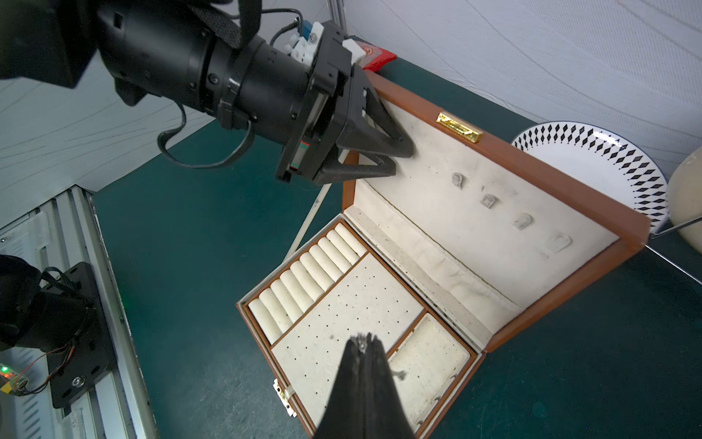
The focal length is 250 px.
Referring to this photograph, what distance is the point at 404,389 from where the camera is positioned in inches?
9.77

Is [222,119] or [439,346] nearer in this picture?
[222,119]

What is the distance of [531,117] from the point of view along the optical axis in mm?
500

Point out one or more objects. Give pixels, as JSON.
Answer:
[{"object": "thin jewelry chain", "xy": [363, 344]}]

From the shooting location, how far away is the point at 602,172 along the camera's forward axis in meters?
0.403

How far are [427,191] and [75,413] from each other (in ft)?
1.613

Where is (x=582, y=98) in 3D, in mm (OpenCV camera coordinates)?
(381, -184, 421)

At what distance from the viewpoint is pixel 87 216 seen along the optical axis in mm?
467

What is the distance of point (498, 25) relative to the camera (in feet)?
1.477

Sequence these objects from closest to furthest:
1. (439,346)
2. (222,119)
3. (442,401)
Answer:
(222,119), (442,401), (439,346)

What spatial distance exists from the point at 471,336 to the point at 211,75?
12.16 inches

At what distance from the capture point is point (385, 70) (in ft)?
2.075

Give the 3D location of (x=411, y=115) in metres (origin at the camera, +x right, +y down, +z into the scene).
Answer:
(0.043, -0.075, 0.204)

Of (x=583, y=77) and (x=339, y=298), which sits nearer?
(x=339, y=298)

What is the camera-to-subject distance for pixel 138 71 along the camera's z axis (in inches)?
5.35

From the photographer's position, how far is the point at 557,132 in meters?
0.416

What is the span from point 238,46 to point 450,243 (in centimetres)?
23.2

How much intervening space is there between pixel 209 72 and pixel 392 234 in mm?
240
